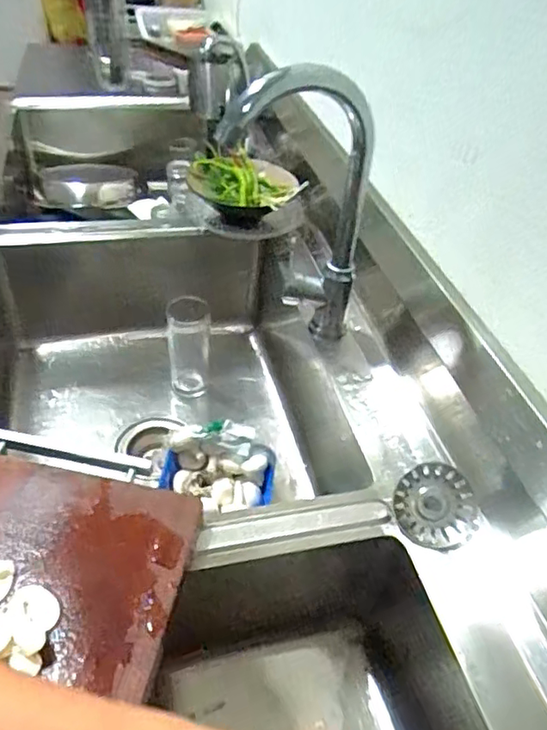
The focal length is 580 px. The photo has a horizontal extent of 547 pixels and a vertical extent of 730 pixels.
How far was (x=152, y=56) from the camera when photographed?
1353mm

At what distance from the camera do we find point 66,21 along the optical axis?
2345 millimetres

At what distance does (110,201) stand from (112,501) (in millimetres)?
812

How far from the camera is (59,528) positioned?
472 mm

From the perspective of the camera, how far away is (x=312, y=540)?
51.5 cm

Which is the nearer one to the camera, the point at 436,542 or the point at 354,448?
the point at 436,542

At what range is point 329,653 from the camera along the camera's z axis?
2.021 ft

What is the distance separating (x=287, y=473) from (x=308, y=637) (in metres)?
0.223

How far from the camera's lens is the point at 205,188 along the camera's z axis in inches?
36.65

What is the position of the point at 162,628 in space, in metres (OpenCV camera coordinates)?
(-0.081, 0.192, 0.421)

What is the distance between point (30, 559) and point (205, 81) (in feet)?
3.215

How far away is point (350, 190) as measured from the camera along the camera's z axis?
616 millimetres

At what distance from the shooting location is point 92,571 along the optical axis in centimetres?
44.7

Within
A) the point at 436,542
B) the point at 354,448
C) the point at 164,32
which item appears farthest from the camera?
the point at 164,32

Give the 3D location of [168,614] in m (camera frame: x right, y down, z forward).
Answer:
(-0.079, 0.186, 0.431)

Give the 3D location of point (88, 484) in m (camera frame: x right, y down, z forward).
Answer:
(-0.163, 0.105, 0.508)

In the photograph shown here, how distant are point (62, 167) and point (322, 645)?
1205mm

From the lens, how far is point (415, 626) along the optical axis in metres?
0.616

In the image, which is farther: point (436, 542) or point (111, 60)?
point (111, 60)

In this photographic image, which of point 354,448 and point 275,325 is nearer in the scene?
point 354,448

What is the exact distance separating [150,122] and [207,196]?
1.646 ft

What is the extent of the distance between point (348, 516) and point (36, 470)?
0.939 ft

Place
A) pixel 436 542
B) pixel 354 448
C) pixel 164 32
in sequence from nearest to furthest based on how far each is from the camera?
pixel 436 542, pixel 354 448, pixel 164 32
